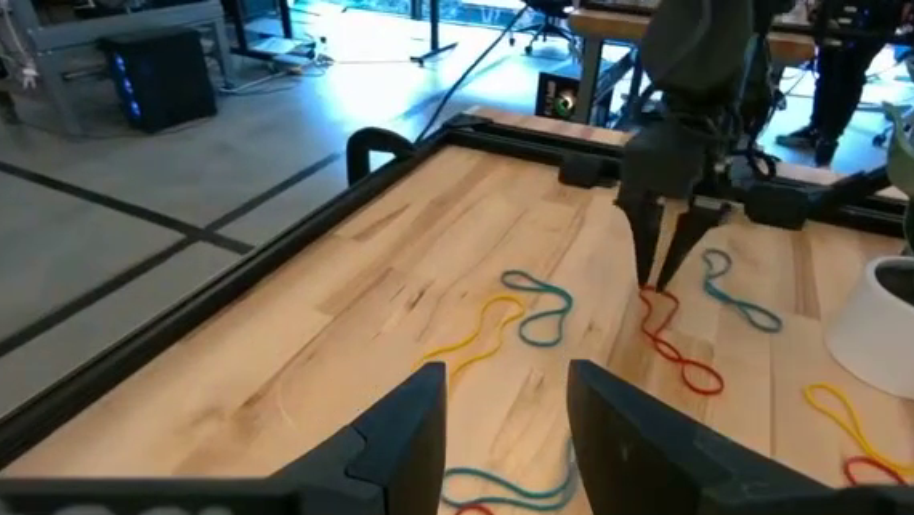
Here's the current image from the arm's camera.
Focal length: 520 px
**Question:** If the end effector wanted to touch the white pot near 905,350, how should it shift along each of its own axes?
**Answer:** right by 31.7 cm; down by 11.5 cm; forward by 25.1 cm

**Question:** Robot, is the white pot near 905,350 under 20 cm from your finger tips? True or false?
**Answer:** false

